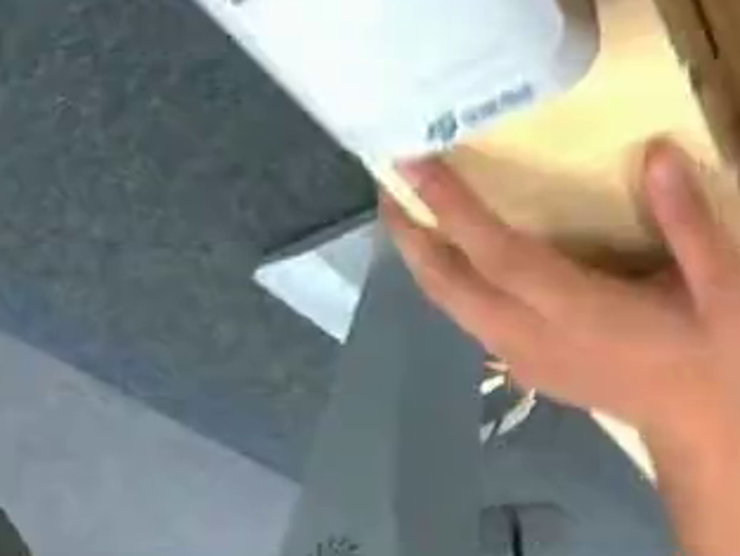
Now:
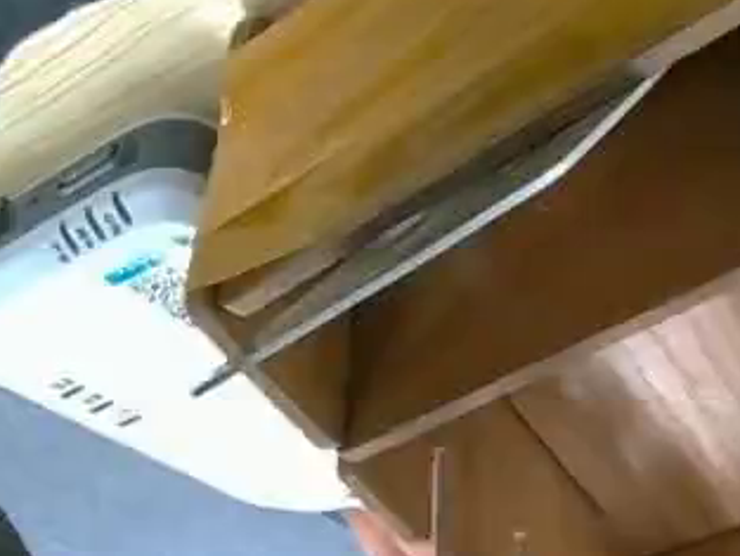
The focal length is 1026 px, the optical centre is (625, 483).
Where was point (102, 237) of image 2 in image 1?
out of view
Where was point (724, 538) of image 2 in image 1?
out of view
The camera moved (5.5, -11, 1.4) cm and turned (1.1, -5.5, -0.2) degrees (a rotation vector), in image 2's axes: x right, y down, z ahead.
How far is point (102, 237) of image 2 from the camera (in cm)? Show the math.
In image 1: out of view, so can't triangulate
Estimated depth ≈ 20.5 cm
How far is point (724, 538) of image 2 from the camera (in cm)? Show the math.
In image 1: out of view, so can't triangulate
Estimated depth ≈ 24.3 cm
